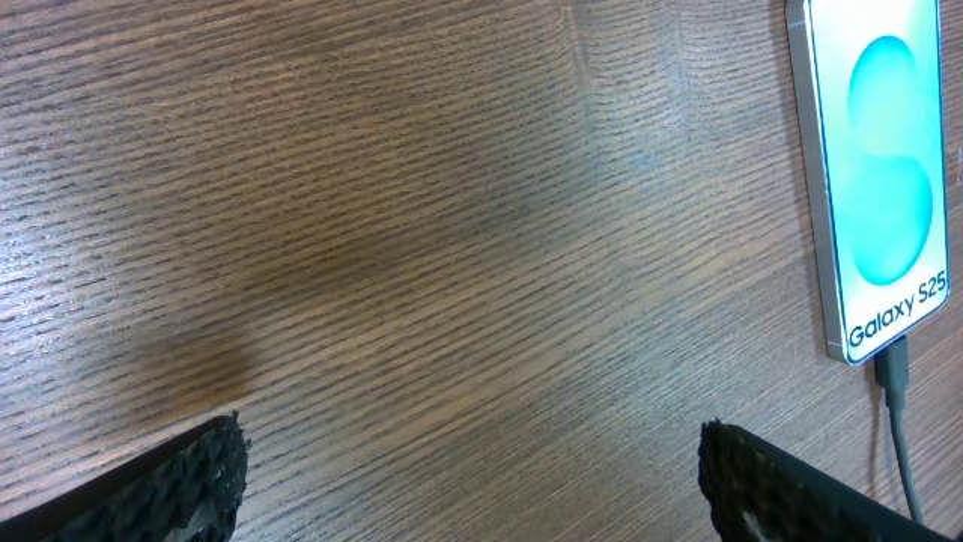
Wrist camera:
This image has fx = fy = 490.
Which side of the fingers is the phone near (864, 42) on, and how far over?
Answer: right by 13 cm
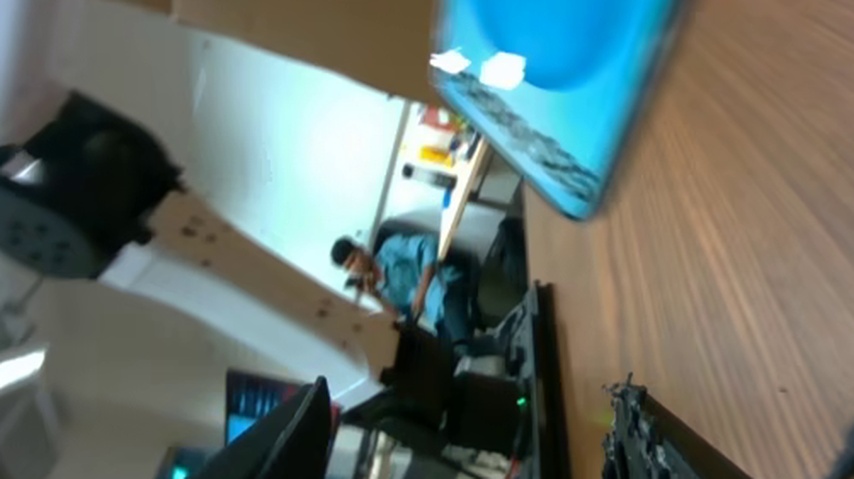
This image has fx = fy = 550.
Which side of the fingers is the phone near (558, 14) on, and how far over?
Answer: right by 2 cm
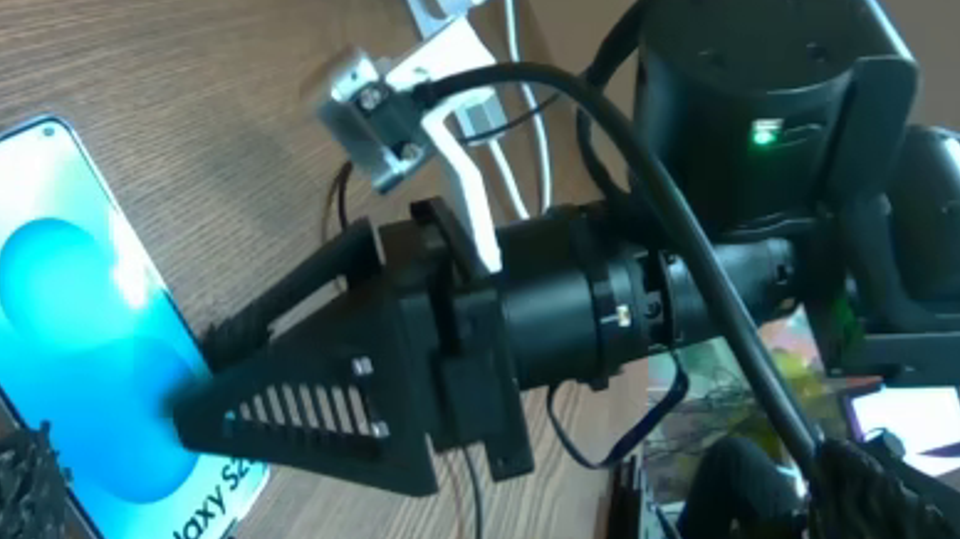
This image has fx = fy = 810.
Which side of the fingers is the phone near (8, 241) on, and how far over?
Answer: left by 13 cm
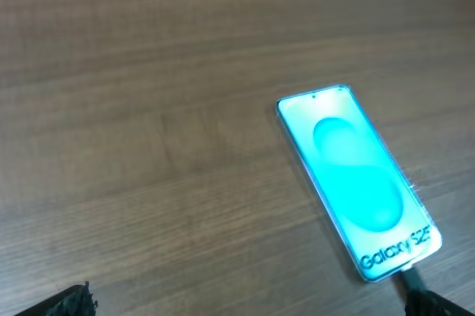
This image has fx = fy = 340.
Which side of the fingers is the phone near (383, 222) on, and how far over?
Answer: right by 9 cm
